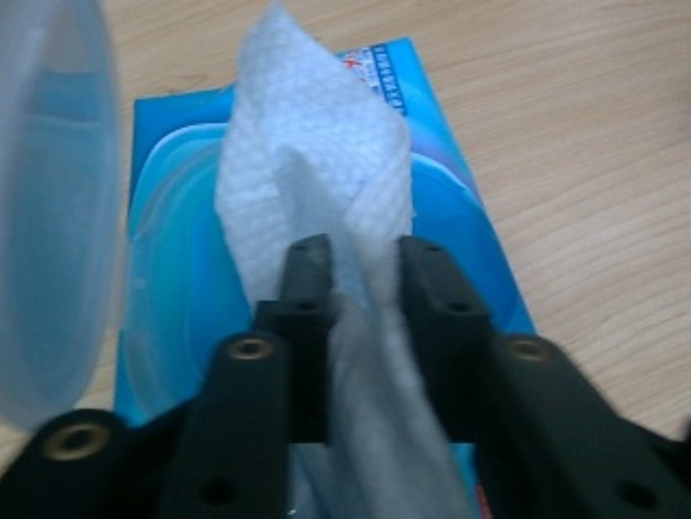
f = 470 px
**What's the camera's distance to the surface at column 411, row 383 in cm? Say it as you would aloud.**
Eight centimetres.

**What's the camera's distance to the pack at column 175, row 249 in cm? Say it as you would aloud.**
Fifteen centimetres.

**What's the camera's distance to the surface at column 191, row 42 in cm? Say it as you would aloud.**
Thirty centimetres.

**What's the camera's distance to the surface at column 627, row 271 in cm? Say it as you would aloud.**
Nineteen centimetres.

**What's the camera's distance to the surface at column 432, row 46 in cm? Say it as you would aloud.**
Twenty-seven centimetres.

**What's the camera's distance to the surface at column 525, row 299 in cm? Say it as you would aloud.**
Nineteen centimetres.

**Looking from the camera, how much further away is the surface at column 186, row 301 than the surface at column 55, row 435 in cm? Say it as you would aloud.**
Eight centimetres.

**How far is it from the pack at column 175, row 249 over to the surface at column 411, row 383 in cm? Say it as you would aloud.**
Nine centimetres.

